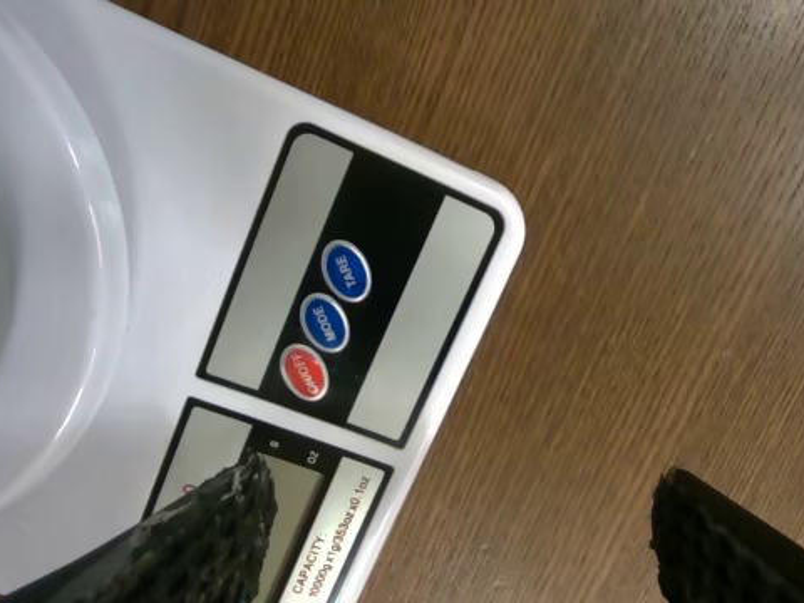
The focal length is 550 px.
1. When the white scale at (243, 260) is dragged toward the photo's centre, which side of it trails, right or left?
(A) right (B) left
B
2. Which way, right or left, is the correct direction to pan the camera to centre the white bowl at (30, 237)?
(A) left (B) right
A
